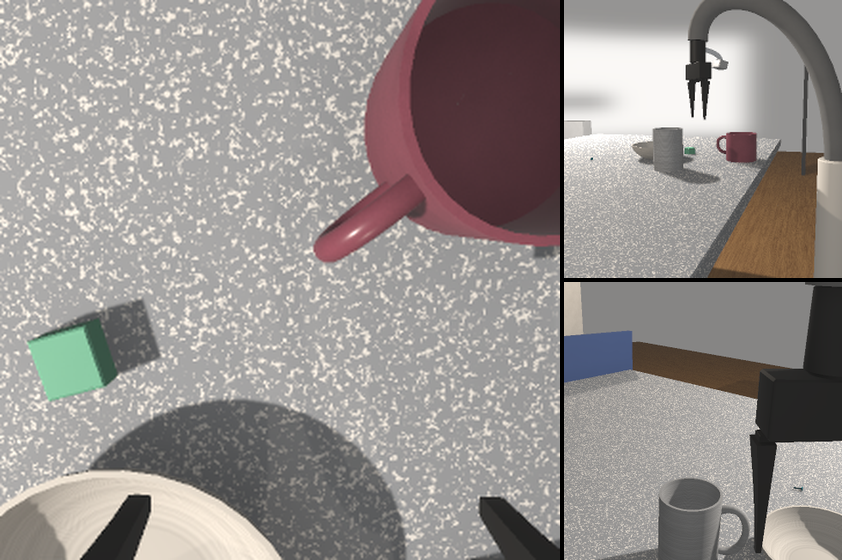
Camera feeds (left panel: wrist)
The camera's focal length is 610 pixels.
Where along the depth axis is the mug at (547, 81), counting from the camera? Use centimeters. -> Approx. 25.3 cm.
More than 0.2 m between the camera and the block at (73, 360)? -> Yes.
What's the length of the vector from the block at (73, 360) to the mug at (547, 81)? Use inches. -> Approx. 8.5 in.
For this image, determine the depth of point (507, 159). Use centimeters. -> Approx. 25.6 cm.
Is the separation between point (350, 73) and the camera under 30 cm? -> Yes.
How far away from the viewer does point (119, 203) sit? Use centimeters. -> Approx. 26.2 cm.
